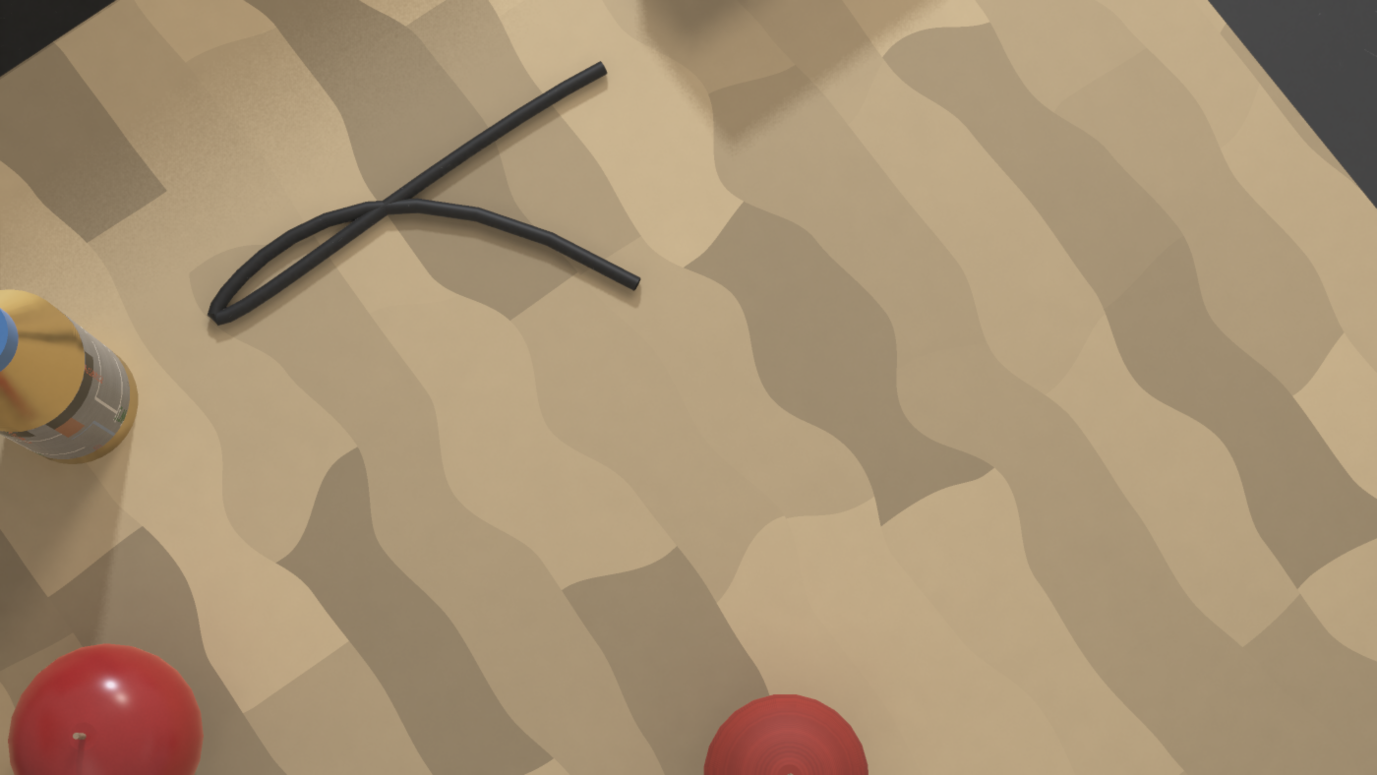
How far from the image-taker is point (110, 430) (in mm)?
936

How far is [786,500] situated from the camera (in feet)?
3.134

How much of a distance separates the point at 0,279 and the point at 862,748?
17.48 inches

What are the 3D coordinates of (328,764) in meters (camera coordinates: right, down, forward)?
(-0.158, 0.166, 0.932)

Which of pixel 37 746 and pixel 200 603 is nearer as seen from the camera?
pixel 37 746

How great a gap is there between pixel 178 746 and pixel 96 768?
0.113 ft

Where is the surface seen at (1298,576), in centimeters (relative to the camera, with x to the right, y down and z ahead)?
(27.3, 8.5, 95.0)

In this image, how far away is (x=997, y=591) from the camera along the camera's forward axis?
94.8 centimetres

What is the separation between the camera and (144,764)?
86.7cm

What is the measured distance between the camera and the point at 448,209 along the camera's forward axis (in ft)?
3.190

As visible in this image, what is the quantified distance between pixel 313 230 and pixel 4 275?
14.3 centimetres

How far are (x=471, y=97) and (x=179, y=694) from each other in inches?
11.95

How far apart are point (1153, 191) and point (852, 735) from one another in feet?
0.961

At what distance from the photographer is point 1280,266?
976 millimetres

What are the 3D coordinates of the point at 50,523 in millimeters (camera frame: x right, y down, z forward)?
(-286, 61, 952)

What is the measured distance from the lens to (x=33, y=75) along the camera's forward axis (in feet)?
3.250

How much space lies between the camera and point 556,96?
0.983 m

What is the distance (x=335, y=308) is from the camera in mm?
970

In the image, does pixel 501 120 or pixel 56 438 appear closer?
pixel 56 438

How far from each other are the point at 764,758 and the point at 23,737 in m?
0.304
